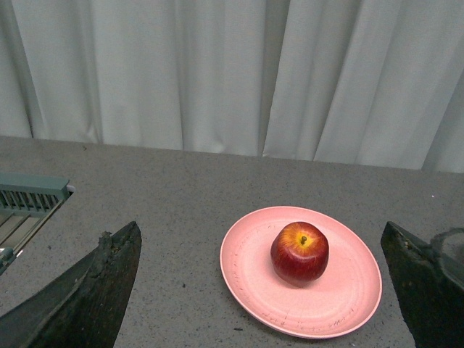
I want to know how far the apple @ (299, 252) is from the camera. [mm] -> 372mm
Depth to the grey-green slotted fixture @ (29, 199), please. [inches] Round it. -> 24in
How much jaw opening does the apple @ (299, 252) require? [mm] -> 74mm
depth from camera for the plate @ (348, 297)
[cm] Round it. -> 39cm
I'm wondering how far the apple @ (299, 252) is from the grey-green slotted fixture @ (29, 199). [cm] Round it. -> 57cm
